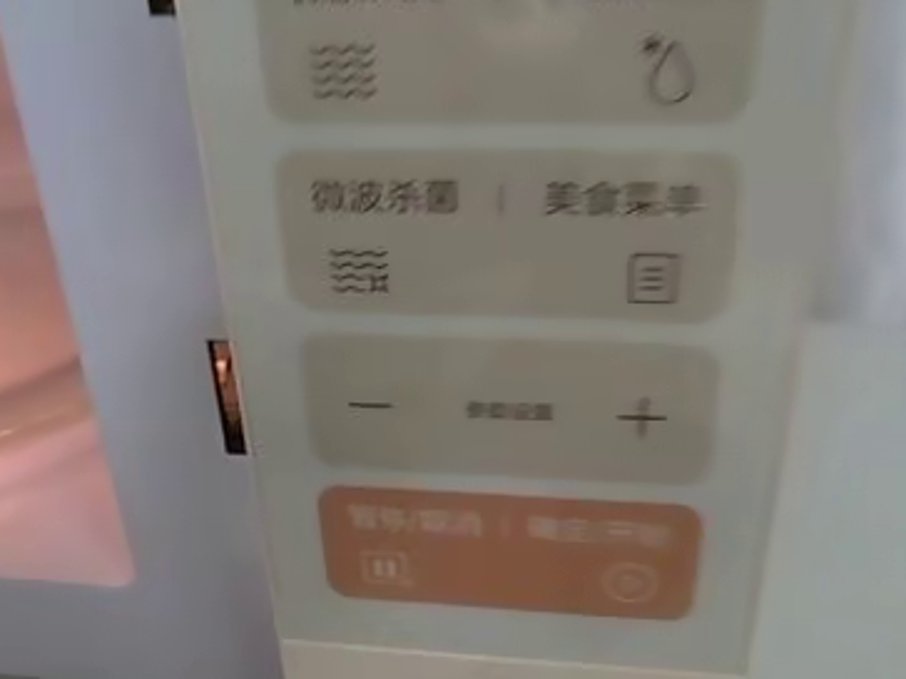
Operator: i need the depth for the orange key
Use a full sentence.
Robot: The estimated depth of the orange key from the camera is 15.5 cm.
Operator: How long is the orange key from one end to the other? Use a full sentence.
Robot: At its longest, the orange key measures roughly 5.9 cm.
